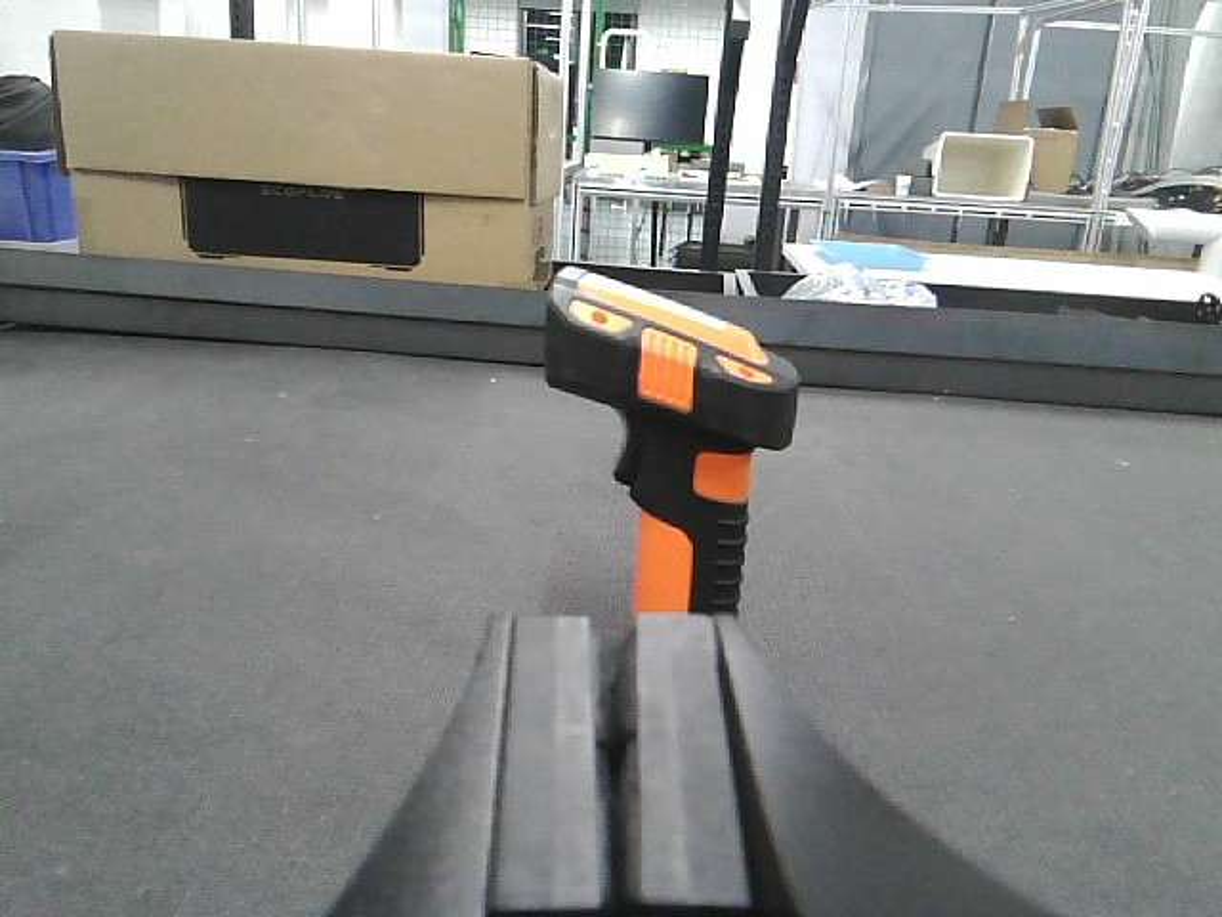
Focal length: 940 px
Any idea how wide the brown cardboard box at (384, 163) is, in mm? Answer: Probably around 212 millimeters.
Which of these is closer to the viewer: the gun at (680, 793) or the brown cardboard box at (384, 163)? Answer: The gun is in front.
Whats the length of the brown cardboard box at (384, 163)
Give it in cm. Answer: Approximately 48.9 centimeters.
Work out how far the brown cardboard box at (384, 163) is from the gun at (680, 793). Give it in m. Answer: Estimated: 0.919 meters.
